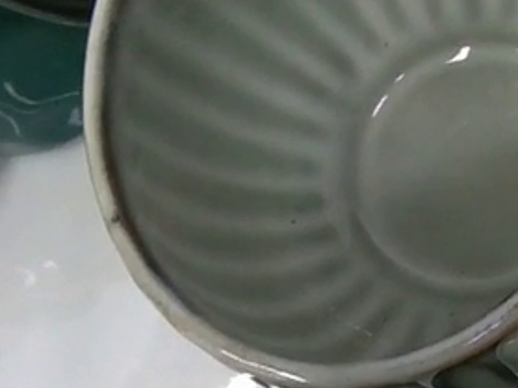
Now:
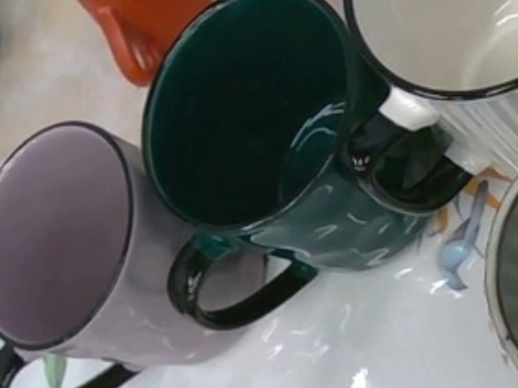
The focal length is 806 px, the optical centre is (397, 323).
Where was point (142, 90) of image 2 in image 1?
out of view
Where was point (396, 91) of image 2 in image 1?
out of view
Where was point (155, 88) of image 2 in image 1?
out of view
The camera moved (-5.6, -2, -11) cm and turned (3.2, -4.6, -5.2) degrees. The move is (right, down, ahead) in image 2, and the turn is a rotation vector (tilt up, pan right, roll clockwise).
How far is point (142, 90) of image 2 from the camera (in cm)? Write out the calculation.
Same point in image 1: out of view, so can't triangulate
Depth ≈ 41.8 cm
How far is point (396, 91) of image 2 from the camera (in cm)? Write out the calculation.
Same point in image 1: out of view, so can't triangulate
Depth ≈ 24.3 cm
